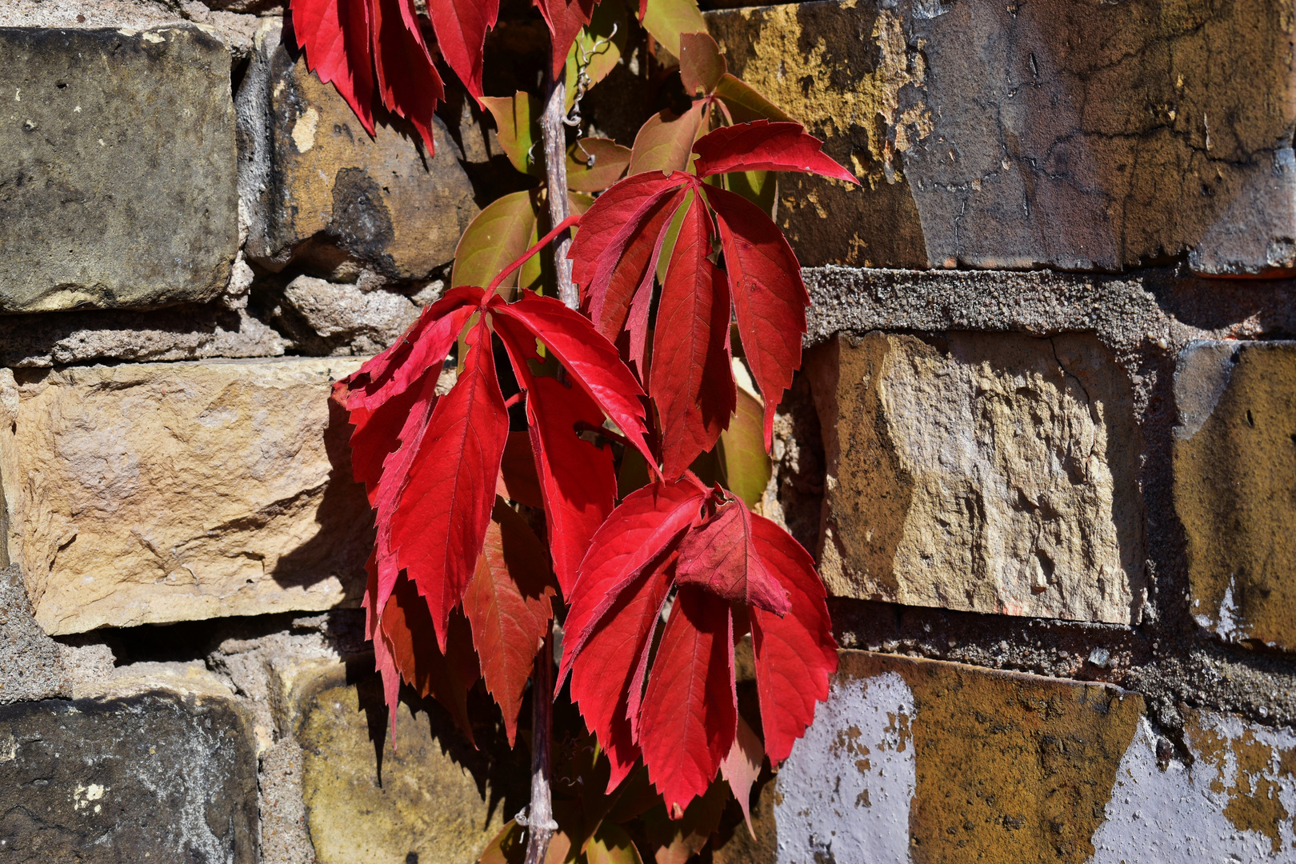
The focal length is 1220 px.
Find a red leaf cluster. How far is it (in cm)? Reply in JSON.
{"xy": [696, 635], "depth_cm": 43.4}
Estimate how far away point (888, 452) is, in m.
0.47
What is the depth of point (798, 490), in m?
0.52
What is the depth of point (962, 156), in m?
0.45
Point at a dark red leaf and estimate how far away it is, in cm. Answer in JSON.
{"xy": [451, 485], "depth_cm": 40.6}
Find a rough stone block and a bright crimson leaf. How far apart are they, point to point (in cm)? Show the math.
Rough stone block: pixel (980, 474), depth ≈ 45.4 cm
Bright crimson leaf: pixel (692, 349), depth ≈ 41.7 cm
Gap across the image ≈ 11.7 cm
Depth gap = 45.4 - 41.7 = 3.7 cm
Straight-line distance = sqrt(gap across the image^2 + depth gap^2) = sqrt(11.7^2 + 3.7^2) = 12.3 cm
